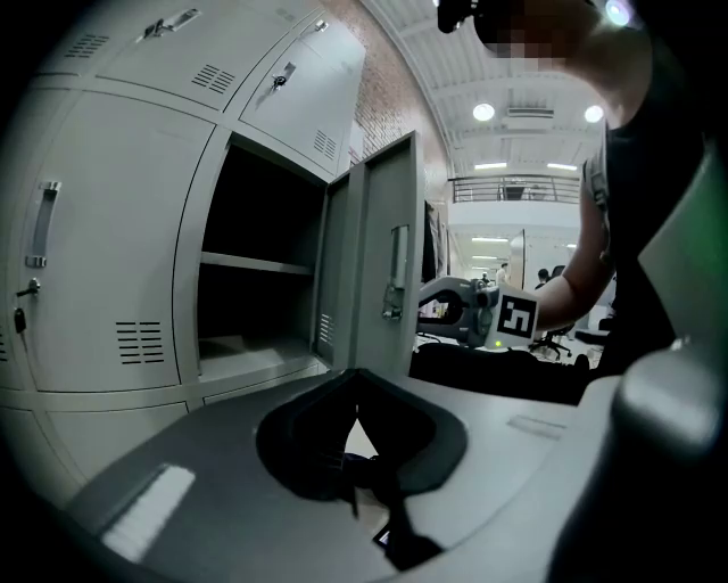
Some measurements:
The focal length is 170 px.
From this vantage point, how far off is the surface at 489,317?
Approximately 20.6 cm.
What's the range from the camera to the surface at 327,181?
Approximately 38.5 cm.
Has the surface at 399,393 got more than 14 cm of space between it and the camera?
No.
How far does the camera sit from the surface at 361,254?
Approximately 26.4 cm.
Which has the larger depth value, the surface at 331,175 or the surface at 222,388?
The surface at 331,175.
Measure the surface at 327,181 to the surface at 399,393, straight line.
Approximately 46.4 cm.
